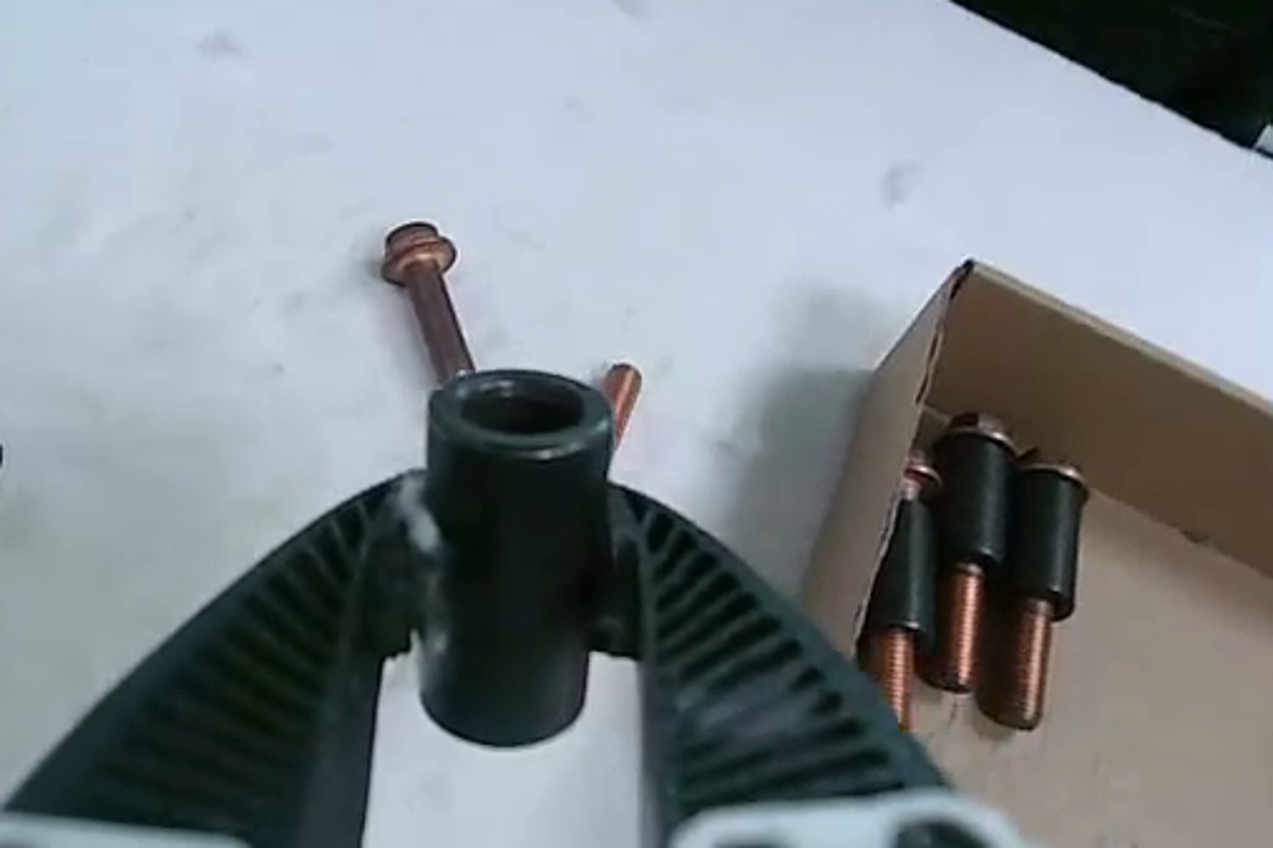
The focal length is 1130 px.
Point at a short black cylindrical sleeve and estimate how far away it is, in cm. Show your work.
Position in the image: (516, 595)
Endpoints: (506, 746), (522, 374)
Size in the image = sqrt((522 - 506)^2 + (746 - 374)^2) = 372 px
Actual size: about 4.1 cm
Distance from the camera = focal length * actual size / size in the image = 1130 * 4.1 / 372 = 12.5 cm
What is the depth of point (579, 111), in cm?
36.0
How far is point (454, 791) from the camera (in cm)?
22.6
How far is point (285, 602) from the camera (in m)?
0.105
